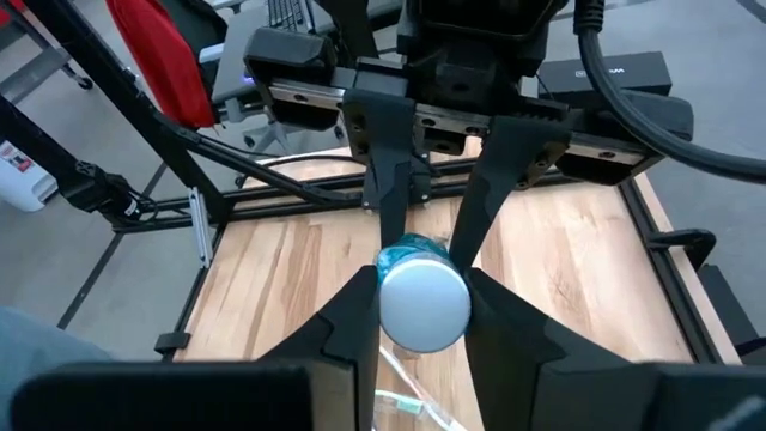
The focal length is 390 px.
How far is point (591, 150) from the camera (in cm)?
17.2
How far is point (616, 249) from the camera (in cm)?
55.7
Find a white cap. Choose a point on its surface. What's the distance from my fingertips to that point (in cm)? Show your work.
Where the fingertips would meet: at (420, 284), depth ≈ 10.9 cm
White cap: at (424, 291), depth ≈ 9.1 cm
Forward = object depth - fingertip depth = 9.1 - 10.9 = -1.8 cm
Right of the fingertips ≈ -0.1 cm
Down from the fingertips ≈ -0.1 cm
Total distance = sqrt(forward^2 + right^2 + down^2) = sqrt((-1.8)^2 + (-0.1)^2 + (-0.1)^2) = 1.8 cm
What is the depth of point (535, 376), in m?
0.060
